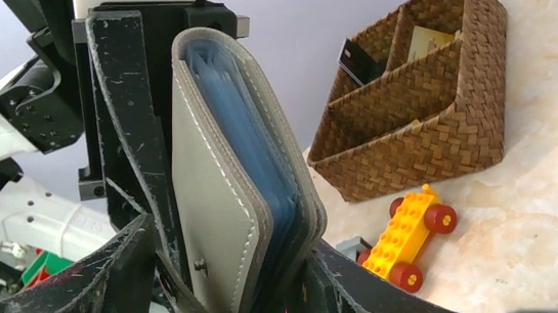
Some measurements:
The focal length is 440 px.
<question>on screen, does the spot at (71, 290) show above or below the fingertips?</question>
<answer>below</answer>
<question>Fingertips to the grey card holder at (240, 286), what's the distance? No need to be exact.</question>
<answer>5 cm</answer>
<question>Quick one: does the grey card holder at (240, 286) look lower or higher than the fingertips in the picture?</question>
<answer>lower</answer>
